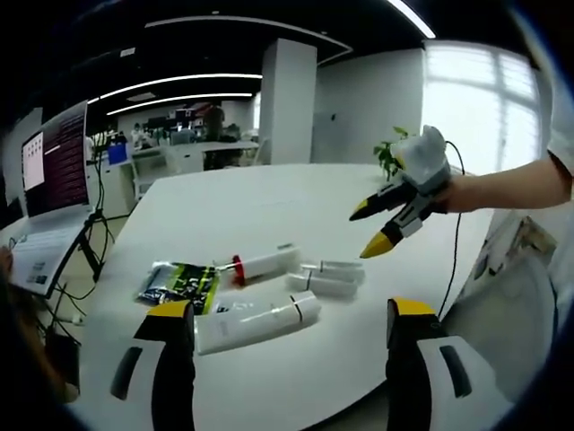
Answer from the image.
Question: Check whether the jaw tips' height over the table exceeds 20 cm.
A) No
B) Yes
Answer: A

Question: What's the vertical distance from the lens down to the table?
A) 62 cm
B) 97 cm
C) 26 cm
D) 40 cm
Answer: C

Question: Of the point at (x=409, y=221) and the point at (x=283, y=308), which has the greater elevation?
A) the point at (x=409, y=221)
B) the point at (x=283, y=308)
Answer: A

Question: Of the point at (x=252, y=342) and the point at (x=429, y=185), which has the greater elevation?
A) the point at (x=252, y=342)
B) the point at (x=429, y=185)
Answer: B

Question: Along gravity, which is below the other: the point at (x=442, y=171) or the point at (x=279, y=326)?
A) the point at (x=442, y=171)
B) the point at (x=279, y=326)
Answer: B

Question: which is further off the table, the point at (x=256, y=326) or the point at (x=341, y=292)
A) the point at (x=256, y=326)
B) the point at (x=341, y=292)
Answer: A

